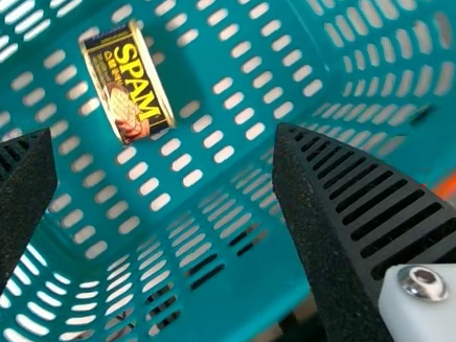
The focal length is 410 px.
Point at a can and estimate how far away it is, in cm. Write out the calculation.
Pixel: (121, 68)
Edge pixels: (107, 31), (147, 136)
Span in the image = sqrt((147 - 107)**2 + (136 - 31)**2) = 112 px
Physical span ~ 9.2 cm
Distance = focal length * physical span / span in the image = 410 * 9.2 / 112 = 33.7 cm
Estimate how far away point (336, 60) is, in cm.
38.2
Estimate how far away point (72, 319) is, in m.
0.289
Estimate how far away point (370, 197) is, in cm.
9.3
